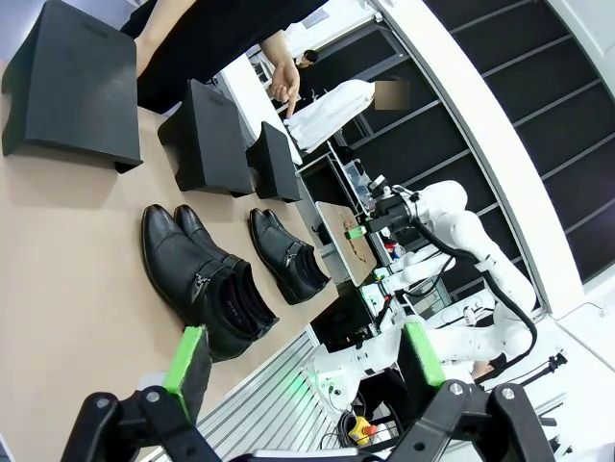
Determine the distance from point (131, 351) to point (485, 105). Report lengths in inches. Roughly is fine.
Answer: 190in.
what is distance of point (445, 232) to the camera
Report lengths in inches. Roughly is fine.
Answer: 33in.
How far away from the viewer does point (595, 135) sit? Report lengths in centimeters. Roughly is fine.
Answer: 340cm.
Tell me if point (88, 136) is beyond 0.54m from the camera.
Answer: No.
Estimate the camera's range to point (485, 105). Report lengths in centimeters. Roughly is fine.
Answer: 399cm.
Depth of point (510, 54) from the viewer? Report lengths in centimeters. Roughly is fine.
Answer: 370cm.
